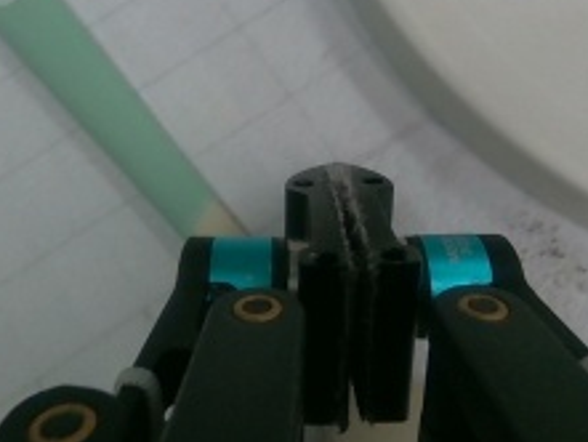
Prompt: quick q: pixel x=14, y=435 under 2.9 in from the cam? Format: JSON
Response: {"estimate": true}

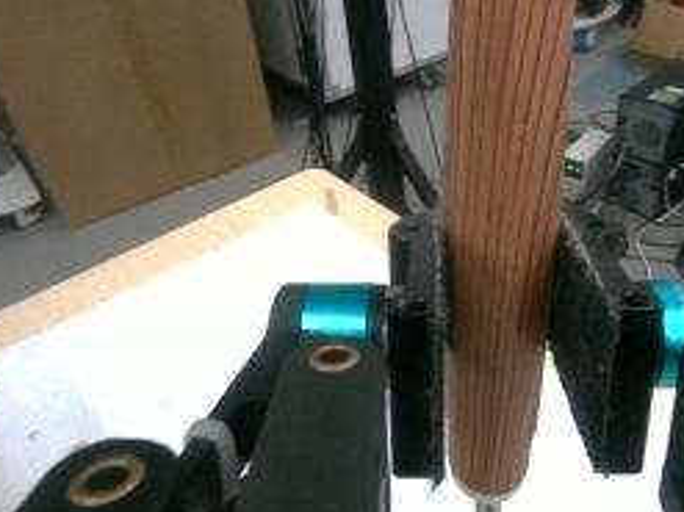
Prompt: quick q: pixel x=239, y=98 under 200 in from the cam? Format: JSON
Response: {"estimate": true}

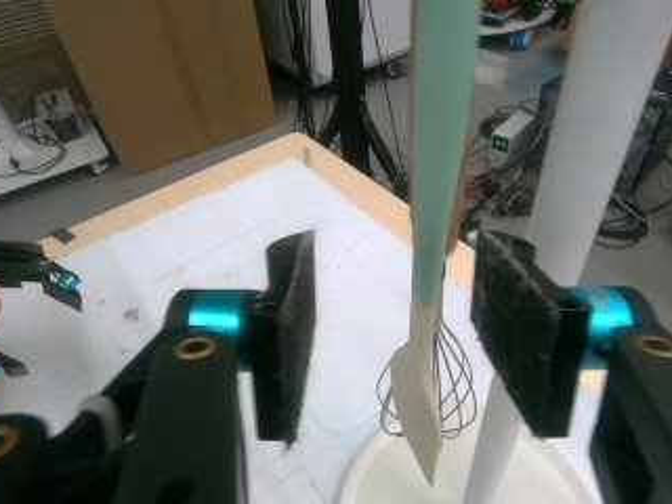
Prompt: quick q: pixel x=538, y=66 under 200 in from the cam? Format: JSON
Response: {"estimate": true}

